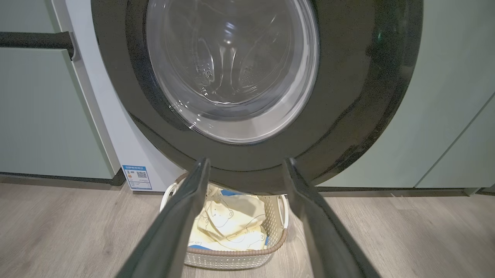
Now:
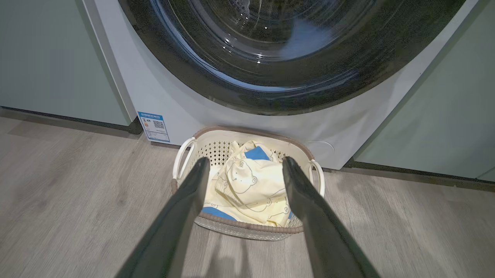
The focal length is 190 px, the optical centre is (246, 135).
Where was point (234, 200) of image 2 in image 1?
[216, 235]
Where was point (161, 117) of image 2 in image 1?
[144, 168]
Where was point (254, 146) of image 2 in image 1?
hidden
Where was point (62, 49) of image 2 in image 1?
[58, 118]
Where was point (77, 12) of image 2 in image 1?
[76, 91]
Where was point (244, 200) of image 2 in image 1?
[225, 232]
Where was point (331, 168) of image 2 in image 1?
hidden
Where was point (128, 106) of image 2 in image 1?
[113, 161]
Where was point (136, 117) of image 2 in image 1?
[119, 169]
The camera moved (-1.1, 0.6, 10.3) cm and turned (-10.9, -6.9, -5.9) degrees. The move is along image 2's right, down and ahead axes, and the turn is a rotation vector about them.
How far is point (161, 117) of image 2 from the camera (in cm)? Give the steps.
Match in image 1: (144, 168)
Lens distortion: small
With the camera's turn undone = (144, 168) rotated by (10.9, 6.9, 5.9) degrees = (172, 122)
Disparity in x = 172 - 161 = 11 px
Pixels from centre = 172 - 246 = -74 px
Depth = (focal length * move right - pixels from centre * move ahead) / disparity = (190 * (-1.1) - (-74) * 10.3) / 11 = (-209 - (-762.2)) / 11 = 553.2 / 11 = 50.3 cm
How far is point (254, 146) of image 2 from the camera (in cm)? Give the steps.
Match in image 1: hidden, so can't triangulate
Depth ≈ 48.9 cm
